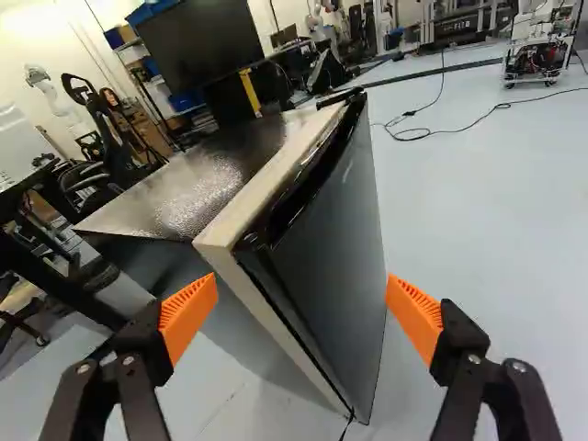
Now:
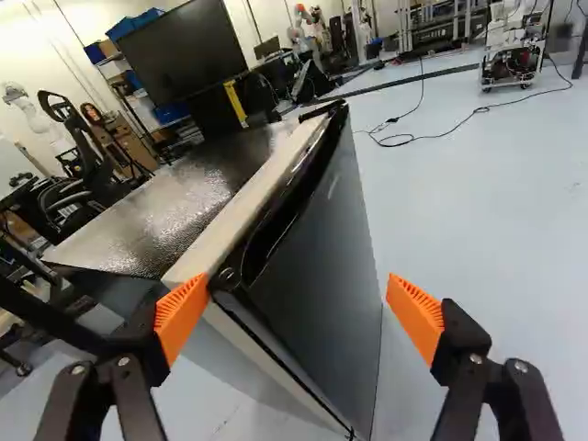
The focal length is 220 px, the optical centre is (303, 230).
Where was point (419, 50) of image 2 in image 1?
[441, 41]
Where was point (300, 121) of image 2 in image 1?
[318, 108]
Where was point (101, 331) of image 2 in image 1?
[119, 305]
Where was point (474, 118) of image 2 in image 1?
[494, 115]
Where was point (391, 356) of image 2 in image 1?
[394, 345]
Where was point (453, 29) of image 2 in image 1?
[477, 21]
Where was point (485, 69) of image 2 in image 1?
[509, 64]
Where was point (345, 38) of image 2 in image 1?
[365, 27]
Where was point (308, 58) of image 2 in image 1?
[325, 47]
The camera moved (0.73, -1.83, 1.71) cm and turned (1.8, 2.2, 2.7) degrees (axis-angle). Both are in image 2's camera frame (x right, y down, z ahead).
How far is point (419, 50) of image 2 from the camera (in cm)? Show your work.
Match in image 1: (441, 41)
Lens distortion: small
Corrected for the turn = (441, 41) rotated by (-1.8, -2.2, -2.7) degrees = (418, 51)
Shift in x = 418 − 419 = -1 px, too small to triangulate
Estimated depth ≈ 540.6 cm
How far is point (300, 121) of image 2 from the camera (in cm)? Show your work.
Match in image 1: (318, 108)
Lens distortion: small
Corrected for the turn = (318, 108) rotated by (-1.8, -2.2, -2.7) degrees = (304, 117)
Shift in x = 304 − 300 = 4 px, too small to triangulate
Estimated depth ≈ 47.9 cm
